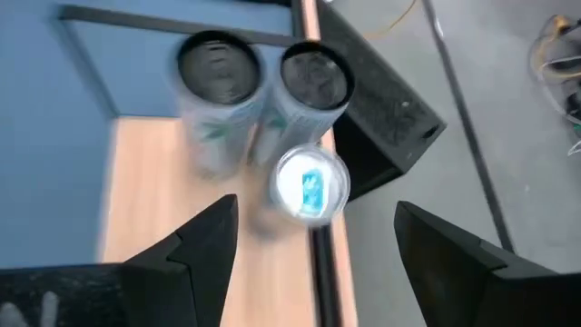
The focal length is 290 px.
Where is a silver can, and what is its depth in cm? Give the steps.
Pixel: (310, 182)
Edges: (268, 183), (346, 202)
Span in the image = sqrt((346 - 268)^2 + (202 - 183)^2) = 80 px
Physical span: about 5.3 cm
Depth = focal length * physical span / span in the image = 290 * 5.3 / 80 = 19.2 cm
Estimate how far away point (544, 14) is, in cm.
229.1
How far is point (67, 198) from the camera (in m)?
0.309
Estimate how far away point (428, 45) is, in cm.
179.5
